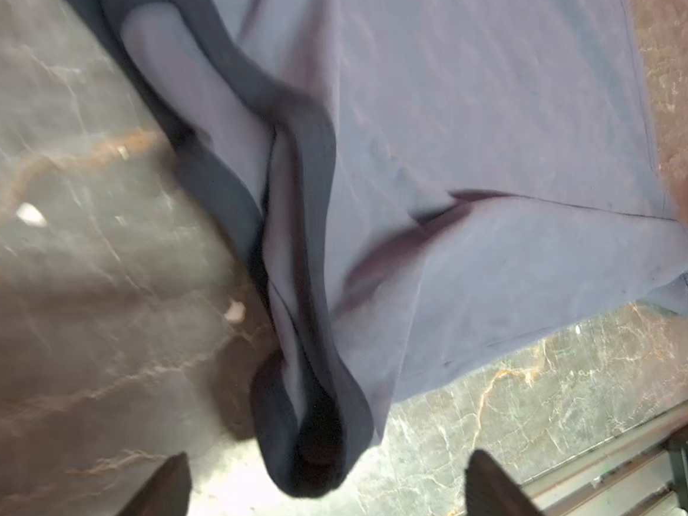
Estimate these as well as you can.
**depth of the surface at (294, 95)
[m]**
0.163 m.

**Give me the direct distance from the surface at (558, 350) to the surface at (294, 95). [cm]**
Just about 24.3 cm.

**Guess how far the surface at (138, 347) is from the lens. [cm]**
About 14.8 cm.

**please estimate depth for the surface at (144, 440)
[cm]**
14.5 cm or so.

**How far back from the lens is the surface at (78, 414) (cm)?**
The camera is 13.6 cm from the surface at (78, 414).

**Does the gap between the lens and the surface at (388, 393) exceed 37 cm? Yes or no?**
no

